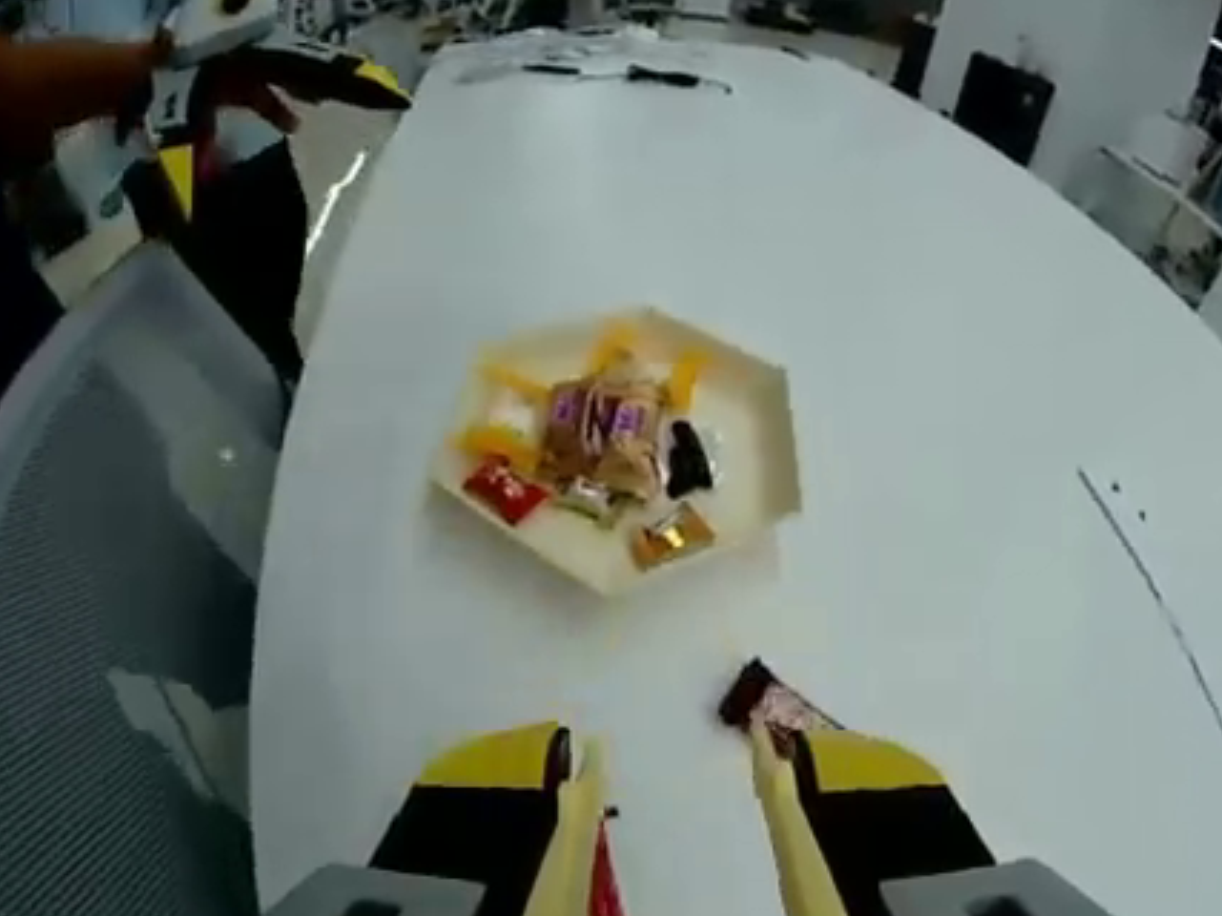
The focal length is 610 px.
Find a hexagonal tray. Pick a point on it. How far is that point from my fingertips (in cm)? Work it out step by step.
Where the fingertips would meet: pixel (735, 713), depth ≈ 12.8 cm
Hexagonal tray: pixel (742, 396), depth ≈ 39.9 cm
Forward = object depth - fingertip depth = 39.9 - 12.8 = 27.1 cm
Right of the fingertips ≈ 2.7 cm
Down from the fingertips ≈ -10.2 cm
Total distance = √(forward² + right² + down²) = √(27.1² + 2.7² + (-10.2)²) = 29.1 cm
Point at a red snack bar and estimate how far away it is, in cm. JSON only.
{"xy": [496, 485], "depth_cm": 31.6}
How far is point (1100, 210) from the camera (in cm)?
215.0
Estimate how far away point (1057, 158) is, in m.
2.125
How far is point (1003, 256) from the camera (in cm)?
67.0
